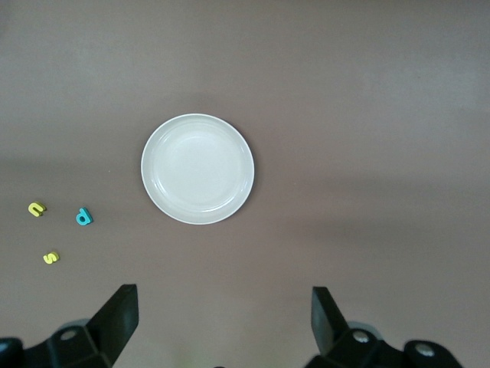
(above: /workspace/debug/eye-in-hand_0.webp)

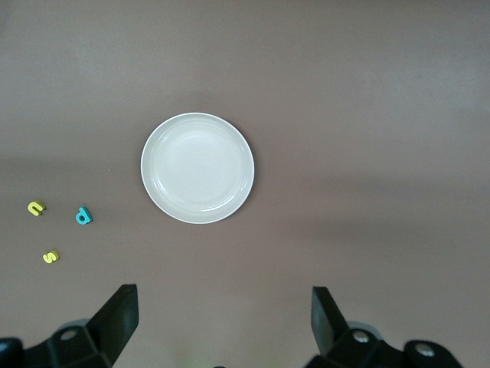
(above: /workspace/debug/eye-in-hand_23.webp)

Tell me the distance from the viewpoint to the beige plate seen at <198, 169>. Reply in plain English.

The camera is 21.3 inches from the beige plate seen at <198, 169>.

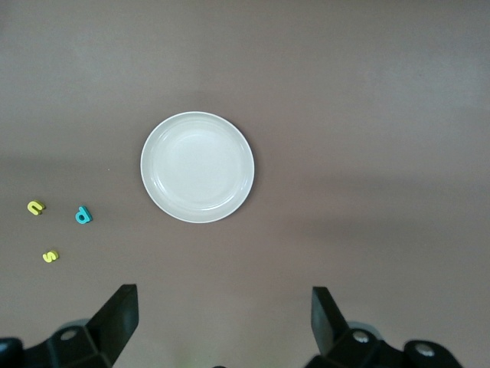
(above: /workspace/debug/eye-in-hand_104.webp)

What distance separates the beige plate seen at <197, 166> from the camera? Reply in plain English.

The camera is 21.2 inches from the beige plate seen at <197, 166>.

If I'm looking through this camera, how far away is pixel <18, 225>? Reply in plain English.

That's 22.8 inches.

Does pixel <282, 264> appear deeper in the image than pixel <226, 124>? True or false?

True

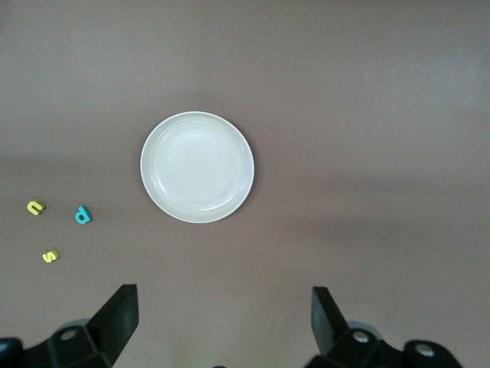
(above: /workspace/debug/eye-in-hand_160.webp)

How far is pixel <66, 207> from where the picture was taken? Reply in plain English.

I'd estimate 22.3 inches.

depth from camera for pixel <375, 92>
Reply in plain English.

20.0 inches.

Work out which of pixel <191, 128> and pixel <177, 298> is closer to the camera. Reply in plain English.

Going with pixel <191, 128>.

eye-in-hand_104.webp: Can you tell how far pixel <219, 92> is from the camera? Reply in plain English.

It's 20.1 inches away.

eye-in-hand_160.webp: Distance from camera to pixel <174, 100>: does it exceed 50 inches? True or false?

False

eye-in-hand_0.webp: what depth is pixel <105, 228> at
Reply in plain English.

22.8 inches or so.

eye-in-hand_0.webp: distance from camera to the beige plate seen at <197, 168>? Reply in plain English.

Close to 21.4 inches.

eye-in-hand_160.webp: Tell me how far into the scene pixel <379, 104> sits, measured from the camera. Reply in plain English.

The camera is 20.2 inches from pixel <379, 104>.

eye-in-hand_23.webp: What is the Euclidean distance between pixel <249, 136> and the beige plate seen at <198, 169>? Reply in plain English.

4.3 inches

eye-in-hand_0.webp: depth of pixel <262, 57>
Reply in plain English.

Estimated at 19.7 inches.

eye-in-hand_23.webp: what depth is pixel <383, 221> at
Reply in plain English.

About 22.2 inches from the camera.

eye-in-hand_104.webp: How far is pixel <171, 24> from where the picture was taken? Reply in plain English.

Its depth is about 19.1 inches.

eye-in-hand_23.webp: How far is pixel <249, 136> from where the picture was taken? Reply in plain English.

Pixel <249, 136> sits about 20.9 inches away.

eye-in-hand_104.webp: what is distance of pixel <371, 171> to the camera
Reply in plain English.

About 21.3 inches from the camera.

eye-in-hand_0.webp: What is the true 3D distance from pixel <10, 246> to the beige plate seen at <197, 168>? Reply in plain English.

They're about 16.4 inches apart.

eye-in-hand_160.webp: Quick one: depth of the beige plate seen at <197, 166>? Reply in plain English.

Maybe 21.3 inches.

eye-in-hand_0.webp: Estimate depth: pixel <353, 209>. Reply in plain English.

That's 22.1 inches.

